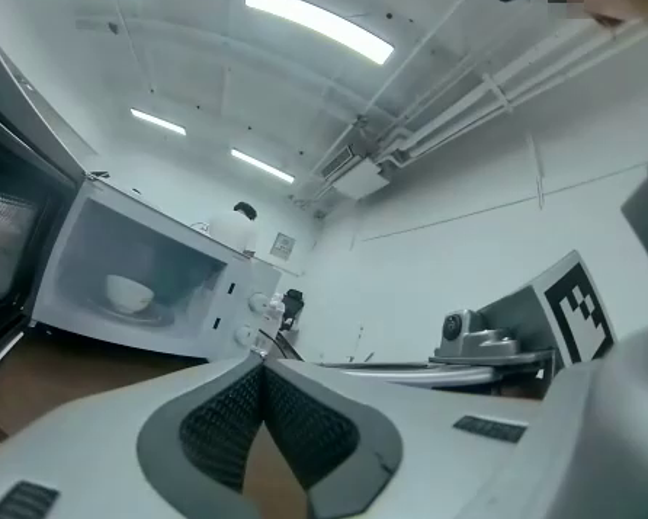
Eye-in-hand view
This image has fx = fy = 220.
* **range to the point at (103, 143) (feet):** 9.0
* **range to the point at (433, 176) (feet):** 8.2
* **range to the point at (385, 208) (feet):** 10.5
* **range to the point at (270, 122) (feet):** 10.3
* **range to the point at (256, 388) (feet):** 0.3
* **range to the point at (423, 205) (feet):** 8.3
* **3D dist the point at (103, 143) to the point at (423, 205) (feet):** 19.6
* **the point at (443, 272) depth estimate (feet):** 6.5
